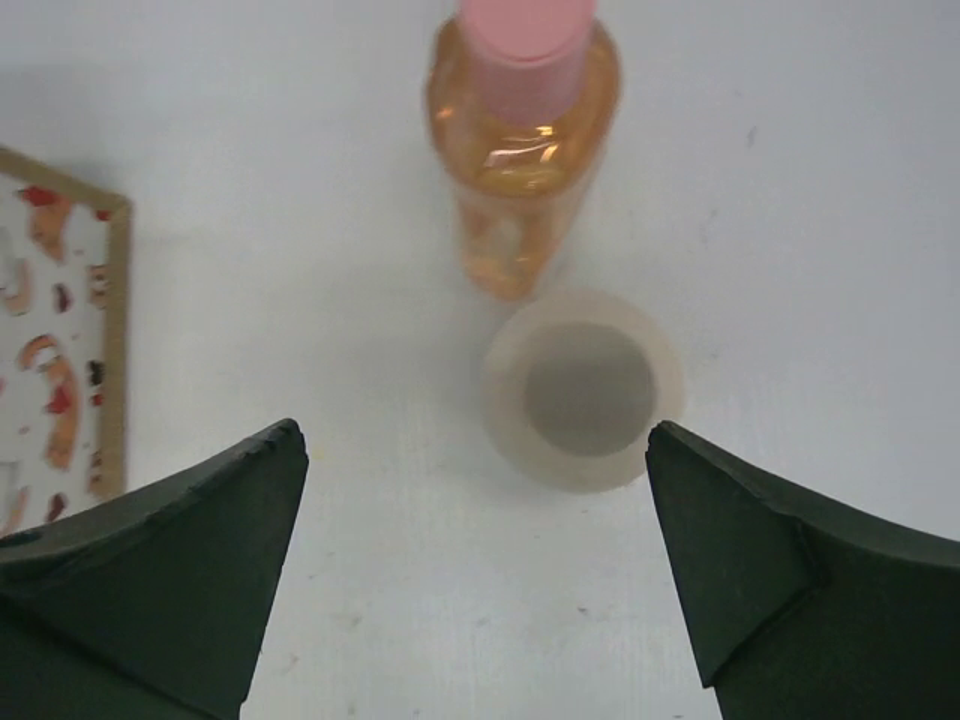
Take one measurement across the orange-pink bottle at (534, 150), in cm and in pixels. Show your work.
Physical span ≈ 4.8 cm
Opposite edges: (437, 150), (602, 150)
Span in the image = 602 − 437 = 165 px
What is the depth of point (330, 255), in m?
0.336
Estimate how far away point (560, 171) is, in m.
0.169
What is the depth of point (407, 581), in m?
0.324
